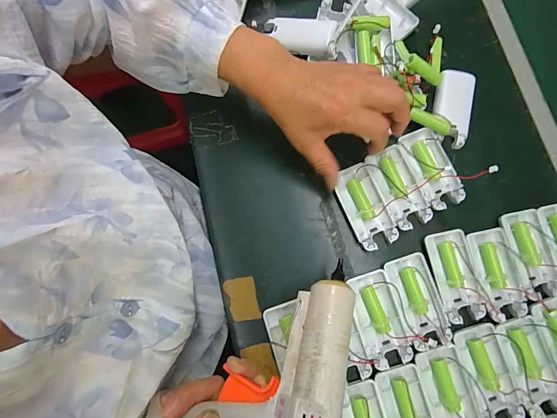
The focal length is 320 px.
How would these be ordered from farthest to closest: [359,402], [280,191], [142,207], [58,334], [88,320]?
[280,191] → [359,402] → [142,207] → [88,320] → [58,334]

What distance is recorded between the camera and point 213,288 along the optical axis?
1.299ft

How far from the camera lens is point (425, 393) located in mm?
307

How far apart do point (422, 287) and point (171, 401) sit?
25.7 cm

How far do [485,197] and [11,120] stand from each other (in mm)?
427

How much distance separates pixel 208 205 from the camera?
37.7 cm

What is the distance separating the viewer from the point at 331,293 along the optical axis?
0.263 metres

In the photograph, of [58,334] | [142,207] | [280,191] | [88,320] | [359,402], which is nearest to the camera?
[58,334]

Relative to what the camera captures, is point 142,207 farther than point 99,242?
Yes

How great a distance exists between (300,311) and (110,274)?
150mm

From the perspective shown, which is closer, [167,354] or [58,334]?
[58,334]

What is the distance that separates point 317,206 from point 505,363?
0.825ft

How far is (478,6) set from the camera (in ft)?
1.342

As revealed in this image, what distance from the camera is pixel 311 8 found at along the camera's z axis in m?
0.414

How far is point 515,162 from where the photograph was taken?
1.188 feet

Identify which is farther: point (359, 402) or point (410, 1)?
point (410, 1)

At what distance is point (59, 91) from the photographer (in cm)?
21.8

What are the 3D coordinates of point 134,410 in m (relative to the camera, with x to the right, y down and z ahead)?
(-0.113, 0.159, 0.268)

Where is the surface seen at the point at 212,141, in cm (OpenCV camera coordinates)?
(-7.7, -8.0, 39.6)

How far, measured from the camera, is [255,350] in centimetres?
35.2

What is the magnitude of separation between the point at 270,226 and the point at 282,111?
0.129 metres

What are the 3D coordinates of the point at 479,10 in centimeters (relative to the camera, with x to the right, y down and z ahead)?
(26.8, -26.3, 40.7)

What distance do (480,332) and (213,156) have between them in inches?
13.73
